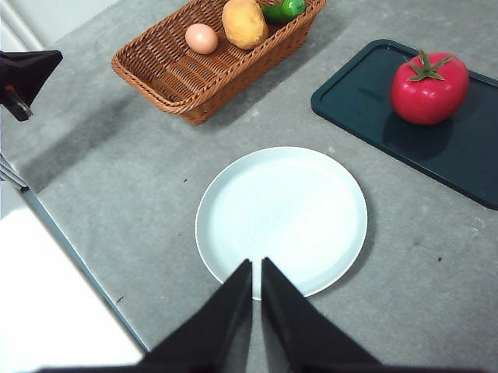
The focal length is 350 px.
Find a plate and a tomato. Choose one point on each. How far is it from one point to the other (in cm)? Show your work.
Plate: at (226, 202), depth ≈ 41.7 cm
Tomato: at (428, 87), depth ≈ 37.3 cm
Gap across the image ≈ 25.0 cm
Depth gap = 41.7 − 37.3 = 4.4 cm
Distance = √(gap across the image² + depth gap²) = √(25.0² + 4.4²) = 25.4 cm
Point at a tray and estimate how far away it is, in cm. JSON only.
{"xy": [366, 105], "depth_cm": 45.5}
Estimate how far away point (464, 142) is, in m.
0.395
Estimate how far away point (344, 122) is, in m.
0.440
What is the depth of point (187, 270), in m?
0.386
